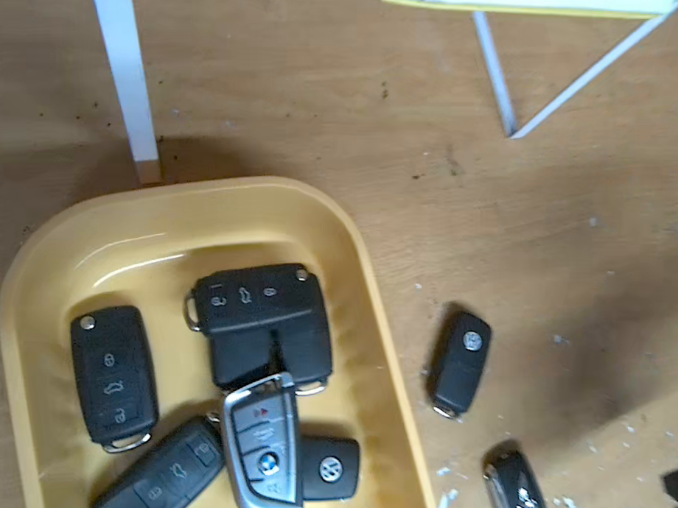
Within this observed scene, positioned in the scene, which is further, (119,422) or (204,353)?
(204,353)

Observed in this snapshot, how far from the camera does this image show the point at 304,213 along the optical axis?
0.301 m

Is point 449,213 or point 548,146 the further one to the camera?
point 548,146

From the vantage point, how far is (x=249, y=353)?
299 mm

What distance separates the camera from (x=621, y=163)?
446mm

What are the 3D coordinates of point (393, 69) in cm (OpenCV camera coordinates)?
(4.7, -13.8, 39.6)

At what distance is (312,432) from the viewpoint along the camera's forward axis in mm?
312

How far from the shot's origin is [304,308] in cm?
30.4

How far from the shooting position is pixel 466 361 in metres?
0.336

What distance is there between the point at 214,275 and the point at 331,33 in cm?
20.6

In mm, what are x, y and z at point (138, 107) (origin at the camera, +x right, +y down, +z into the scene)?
(-89, -63, 248)

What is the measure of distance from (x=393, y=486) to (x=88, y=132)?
0.878 ft

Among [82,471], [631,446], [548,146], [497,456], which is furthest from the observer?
[548,146]

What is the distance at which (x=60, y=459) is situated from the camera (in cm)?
25.7

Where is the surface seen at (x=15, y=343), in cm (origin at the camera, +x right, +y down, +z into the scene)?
(-13.0, 3.5, 22.9)

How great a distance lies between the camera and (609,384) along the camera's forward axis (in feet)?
1.246

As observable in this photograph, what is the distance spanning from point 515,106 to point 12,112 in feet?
1.181

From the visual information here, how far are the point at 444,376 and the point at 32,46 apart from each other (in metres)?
0.318

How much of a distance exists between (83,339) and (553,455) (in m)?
0.317

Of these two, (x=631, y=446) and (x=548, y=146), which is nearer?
(x=631, y=446)

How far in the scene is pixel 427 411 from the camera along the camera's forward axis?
13.26 inches

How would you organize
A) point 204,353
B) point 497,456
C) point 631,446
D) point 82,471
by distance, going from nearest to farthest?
point 82,471 → point 204,353 → point 497,456 → point 631,446

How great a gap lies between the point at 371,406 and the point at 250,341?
0.262 ft
